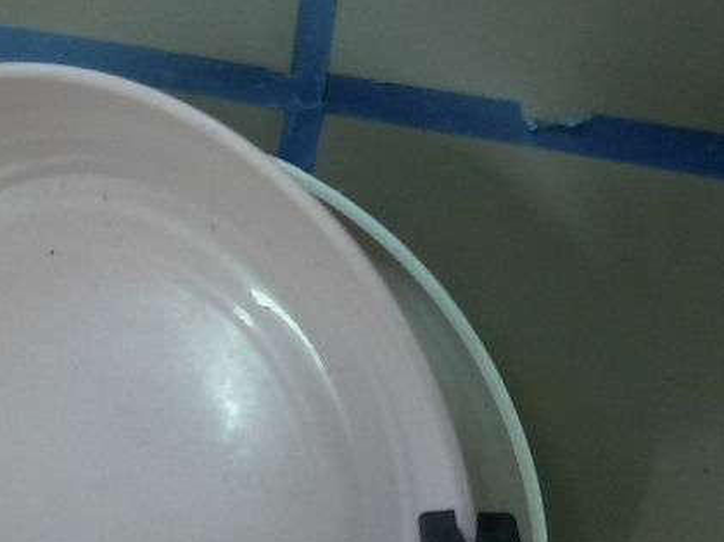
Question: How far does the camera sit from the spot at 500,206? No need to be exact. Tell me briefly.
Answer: I'd say 0.19 m.

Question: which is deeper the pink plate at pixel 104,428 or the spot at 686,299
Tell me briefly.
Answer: The pink plate at pixel 104,428 is further.

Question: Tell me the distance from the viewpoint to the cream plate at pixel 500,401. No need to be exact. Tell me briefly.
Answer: The depth is 0.19 m.

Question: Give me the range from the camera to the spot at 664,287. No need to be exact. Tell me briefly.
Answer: Depth: 0.18 m.

